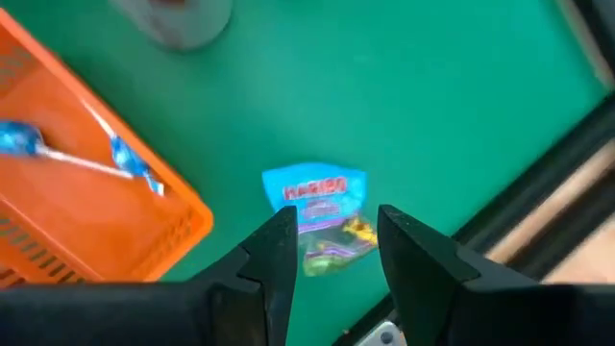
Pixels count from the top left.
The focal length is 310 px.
pixel (143, 269) depth from viewpoint	0.181 m
the orange tray located at (66, 192) depth from viewpoint	0.198 m
pixel (130, 124) depth from viewpoint	0.202 m
pixel (492, 128) depth from viewpoint	0.247 m
the blue candy bag located at (317, 192) depth from viewpoint	0.217 m
pixel (527, 226) depth from viewpoint	0.256 m
depth reading for pixel (202, 61)	0.205 m
depth reading for pixel (416, 210)	0.244 m
